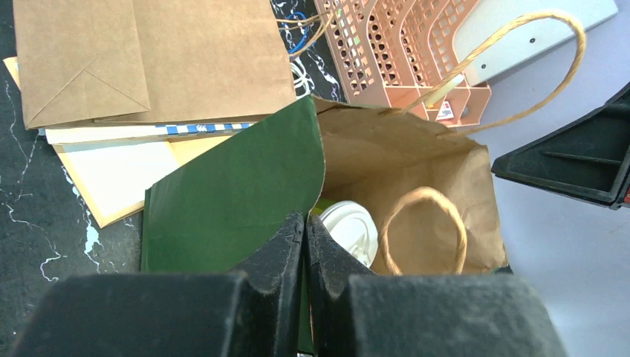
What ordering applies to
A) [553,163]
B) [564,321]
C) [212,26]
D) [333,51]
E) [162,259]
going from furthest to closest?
[564,321] → [333,51] → [212,26] → [162,259] → [553,163]

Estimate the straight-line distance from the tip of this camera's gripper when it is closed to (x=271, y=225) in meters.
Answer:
0.019

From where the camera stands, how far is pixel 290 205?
152 mm

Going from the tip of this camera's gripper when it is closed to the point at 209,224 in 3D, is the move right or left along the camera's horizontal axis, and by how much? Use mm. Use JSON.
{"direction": "left", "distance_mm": 61}

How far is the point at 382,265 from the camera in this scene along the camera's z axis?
31.1 centimetres

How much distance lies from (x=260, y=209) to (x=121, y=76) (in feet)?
0.922

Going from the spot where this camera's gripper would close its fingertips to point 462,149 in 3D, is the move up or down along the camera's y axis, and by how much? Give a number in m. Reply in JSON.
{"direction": "up", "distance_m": 0.045}

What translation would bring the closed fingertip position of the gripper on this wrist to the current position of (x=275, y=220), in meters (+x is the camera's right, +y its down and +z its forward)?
(-0.014, 0.001, 0.007)

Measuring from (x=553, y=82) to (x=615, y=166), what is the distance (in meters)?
0.505

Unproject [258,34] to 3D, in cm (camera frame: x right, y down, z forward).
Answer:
(-7.4, -21.3, 46.5)

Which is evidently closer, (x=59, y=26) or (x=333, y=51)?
(x=59, y=26)

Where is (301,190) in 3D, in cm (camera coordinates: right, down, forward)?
(-0.3, 0.4, 14.9)

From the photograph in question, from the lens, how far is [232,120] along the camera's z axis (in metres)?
0.414

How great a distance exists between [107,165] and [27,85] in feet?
0.348

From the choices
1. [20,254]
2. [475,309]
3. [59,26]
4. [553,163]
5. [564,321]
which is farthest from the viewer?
[564,321]

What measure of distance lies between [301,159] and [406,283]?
121mm

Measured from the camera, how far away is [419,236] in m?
0.297

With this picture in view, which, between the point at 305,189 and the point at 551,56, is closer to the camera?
the point at 305,189

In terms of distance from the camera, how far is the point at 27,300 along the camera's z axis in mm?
299

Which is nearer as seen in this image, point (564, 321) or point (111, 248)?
point (111, 248)

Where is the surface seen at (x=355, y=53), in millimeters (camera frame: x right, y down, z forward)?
(82, -227, 567)

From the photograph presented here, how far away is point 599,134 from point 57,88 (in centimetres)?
47.6

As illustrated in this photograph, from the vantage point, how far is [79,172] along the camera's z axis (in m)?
0.344

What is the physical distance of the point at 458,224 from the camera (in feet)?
0.875

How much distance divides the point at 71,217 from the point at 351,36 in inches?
19.70

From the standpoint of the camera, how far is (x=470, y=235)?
0.265m

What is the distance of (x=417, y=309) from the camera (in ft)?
0.102
